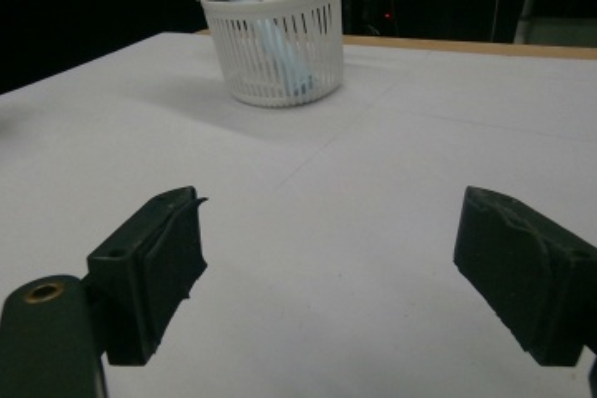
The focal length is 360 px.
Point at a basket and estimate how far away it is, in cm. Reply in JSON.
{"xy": [277, 37], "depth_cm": 29.3}
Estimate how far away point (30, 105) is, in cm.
44.8
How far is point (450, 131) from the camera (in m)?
0.268
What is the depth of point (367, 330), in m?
0.155
